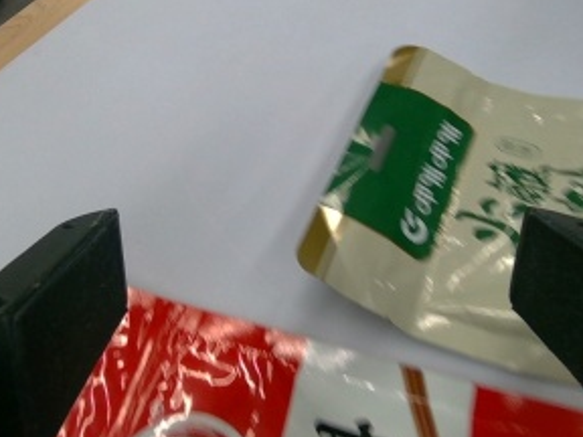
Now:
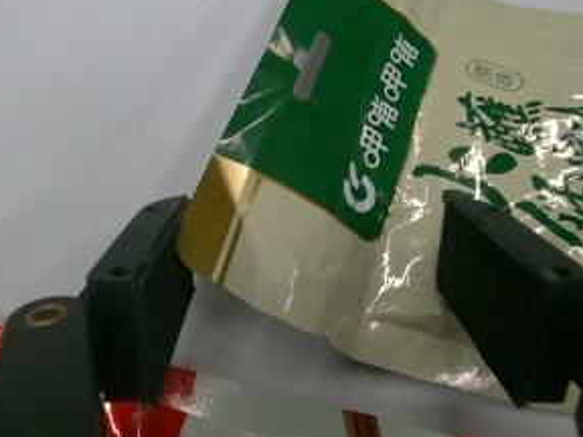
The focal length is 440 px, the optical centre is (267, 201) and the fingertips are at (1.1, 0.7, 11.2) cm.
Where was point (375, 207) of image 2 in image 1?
[426, 239]
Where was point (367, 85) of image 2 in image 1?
[420, 159]
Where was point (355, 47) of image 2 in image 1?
[412, 133]
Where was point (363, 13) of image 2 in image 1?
[418, 109]
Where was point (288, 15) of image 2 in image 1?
[365, 116]
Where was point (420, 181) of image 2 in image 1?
[459, 222]
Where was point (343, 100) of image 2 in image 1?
[403, 169]
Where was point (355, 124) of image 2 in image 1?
[411, 185]
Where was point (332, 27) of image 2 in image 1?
[396, 120]
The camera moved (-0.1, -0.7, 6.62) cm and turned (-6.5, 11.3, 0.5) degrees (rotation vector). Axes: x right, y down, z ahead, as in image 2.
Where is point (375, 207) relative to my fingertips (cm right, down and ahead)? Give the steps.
Match in image 1: (426, 239)
Lens distortion: small
Corrected for the turn = (426, 239) rotated by (6.5, -11.3, -0.5) degrees = (333, 187)
Shift in x = 333 − 375 = -42 px
Pixels from centre = 333 − 267 = 66 px
Depth = (focal length × move right − pixels from centre × move ahead) / shift = (440 × (-0.1) − 66 × 6.62) / (-42) = (-44 − 436.92) / (-42) = -480.92 / (-42) = 11.5 cm
Right of the camera = (x − centre x) × depth / focal length = (375 − 267) × 11.5 / 440 = 2.8 cm
Down from the camera = (y − centre y) × depth / focal length = (207 − 201) × 11.5 / 440 = 0.2 cm
From the fingertips = (right, down, depth) − fingertips = (2.8, 0.2, 11.5) − (1.1, 0.7, 11.2) = (1.7, -0.5, 0.3) cm
Between the fingers? yes
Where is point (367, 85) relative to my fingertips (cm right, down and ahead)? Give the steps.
Match in image 1: (420, 159)
Lens distortion: small
Corrected for the turn = (420, 159) rotated by (6.5, -11.3, -0.5) degrees = (329, 110)
Shift in x = 329 − 367 = -38 px
Pixels from centre = 329 − 267 = 62 px
Depth = (focal length × move right − pixels from centre × move ahead) / shift = (440 × (-0.1) − 62 × 6.62) / (-38) = (-44 − 410.44) / (-38) = -454.44 / (-38) = 12.0 cm
Right of the camera = (x − centre x) × depth / focal length = (367 − 267) × 12.0 / 440 = 2.7 cm
Down from the camera = (y − centre y) × depth / focal length = (85 − 201) × 12.0 / 440 = -3.2 cm
From the fingertips = (right, down, depth) − fingertips = (2.7, -3.2, 12.0) − (1.1, 0.7, 11.2) = (1.6, -3.9, 0.8) cm
Between the fingers? no
